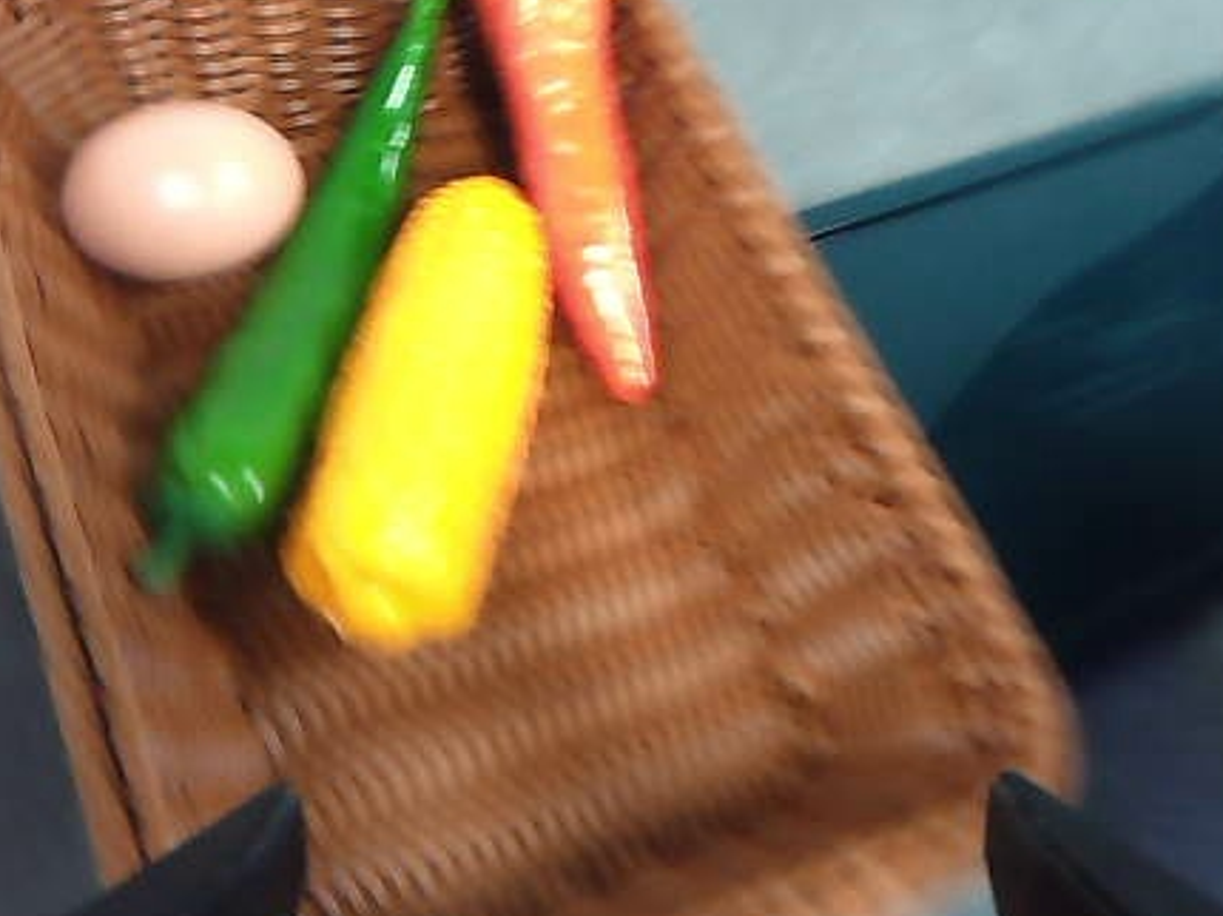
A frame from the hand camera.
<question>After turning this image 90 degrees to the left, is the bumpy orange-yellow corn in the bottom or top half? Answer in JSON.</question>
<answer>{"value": "bottom"}</answer>
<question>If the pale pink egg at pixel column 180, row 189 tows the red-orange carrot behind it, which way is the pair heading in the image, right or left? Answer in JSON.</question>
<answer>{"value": "left"}</answer>
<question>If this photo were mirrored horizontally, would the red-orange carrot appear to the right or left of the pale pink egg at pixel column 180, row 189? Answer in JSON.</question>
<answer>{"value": "left"}</answer>
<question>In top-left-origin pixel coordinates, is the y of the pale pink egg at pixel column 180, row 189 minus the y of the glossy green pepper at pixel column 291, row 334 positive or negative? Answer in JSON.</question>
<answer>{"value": "negative"}</answer>
